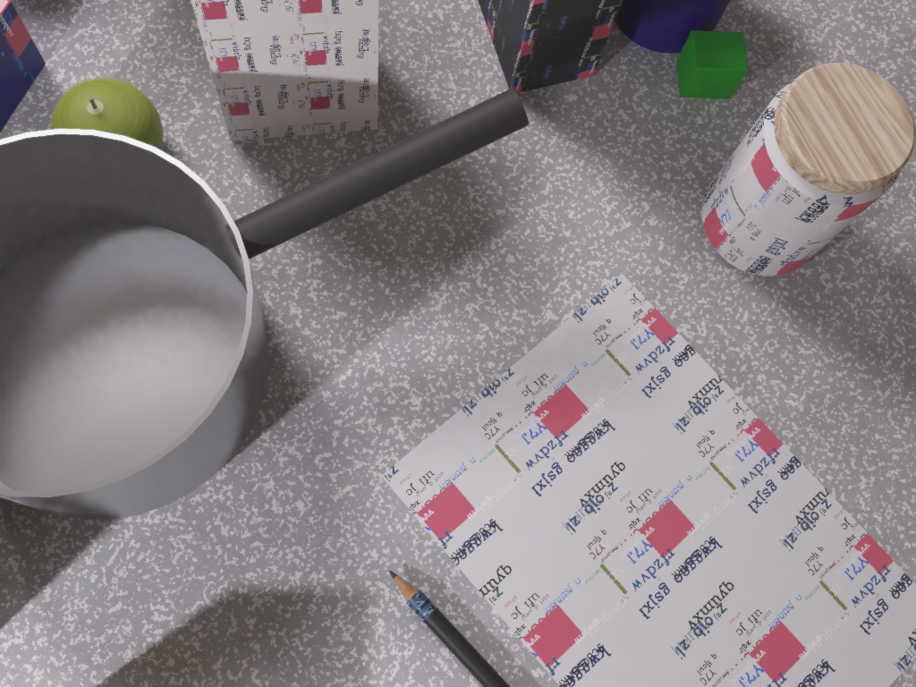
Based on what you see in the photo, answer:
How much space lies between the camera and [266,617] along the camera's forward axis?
1.921 ft

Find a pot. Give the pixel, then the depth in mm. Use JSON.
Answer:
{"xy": [152, 307], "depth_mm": 630}

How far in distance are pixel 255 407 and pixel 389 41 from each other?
28.1cm

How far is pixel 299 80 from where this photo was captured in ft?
2.008

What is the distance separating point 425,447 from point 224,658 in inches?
6.72

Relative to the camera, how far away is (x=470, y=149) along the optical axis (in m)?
0.540

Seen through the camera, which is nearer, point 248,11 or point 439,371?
point 248,11

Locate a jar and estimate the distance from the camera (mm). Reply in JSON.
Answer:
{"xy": [808, 168], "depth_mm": 547}

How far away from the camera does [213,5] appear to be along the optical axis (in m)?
0.531

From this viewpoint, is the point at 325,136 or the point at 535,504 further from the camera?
the point at 325,136

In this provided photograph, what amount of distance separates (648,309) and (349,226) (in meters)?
0.206

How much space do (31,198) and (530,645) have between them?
39.8 centimetres

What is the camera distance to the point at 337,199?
533 millimetres

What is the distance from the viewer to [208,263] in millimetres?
641

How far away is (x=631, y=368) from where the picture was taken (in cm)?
64.8

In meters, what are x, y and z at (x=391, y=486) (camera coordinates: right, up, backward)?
(-0.041, -0.088, -0.613)

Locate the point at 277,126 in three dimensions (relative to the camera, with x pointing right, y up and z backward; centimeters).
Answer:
(-12.0, 14.4, -66.1)

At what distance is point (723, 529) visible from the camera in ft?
2.042

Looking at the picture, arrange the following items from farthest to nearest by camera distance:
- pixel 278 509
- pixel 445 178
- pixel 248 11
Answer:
pixel 445 178 > pixel 278 509 > pixel 248 11
